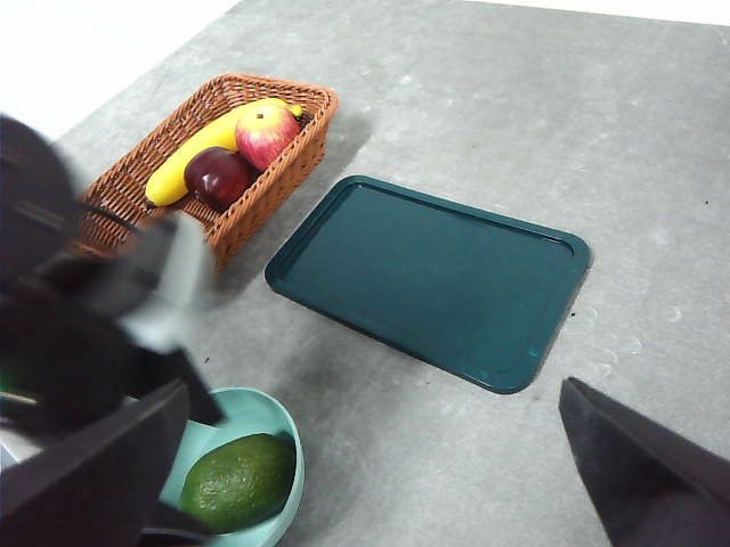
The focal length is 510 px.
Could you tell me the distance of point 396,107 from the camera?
0.635m

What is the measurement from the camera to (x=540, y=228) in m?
0.464

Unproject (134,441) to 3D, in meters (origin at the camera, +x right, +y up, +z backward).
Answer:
(-0.046, -0.033, -0.099)

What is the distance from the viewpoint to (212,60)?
805 millimetres

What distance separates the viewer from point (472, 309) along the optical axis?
431 mm

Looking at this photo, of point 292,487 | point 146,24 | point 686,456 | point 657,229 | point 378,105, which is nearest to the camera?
point 686,456

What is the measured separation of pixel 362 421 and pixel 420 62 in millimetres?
495

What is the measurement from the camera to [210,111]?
63.8cm

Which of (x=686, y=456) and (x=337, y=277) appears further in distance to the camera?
(x=337, y=277)

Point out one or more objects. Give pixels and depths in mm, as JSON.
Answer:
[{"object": "bowl", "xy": [236, 413], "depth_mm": 379}, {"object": "avocado", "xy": [236, 481], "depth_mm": 333}, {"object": "dark green tray", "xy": [434, 280], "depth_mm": 458}, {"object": "banana", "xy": [204, 143], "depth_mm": 574}]

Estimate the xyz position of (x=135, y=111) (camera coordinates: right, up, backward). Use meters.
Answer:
(-0.349, 0.235, -0.755)

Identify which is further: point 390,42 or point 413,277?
point 390,42

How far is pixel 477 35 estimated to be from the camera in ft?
2.283

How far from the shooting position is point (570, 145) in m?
0.532

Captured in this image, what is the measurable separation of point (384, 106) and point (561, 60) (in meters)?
0.219

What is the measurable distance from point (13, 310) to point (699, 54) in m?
0.687

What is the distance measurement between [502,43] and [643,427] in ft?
2.211

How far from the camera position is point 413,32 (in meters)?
0.736
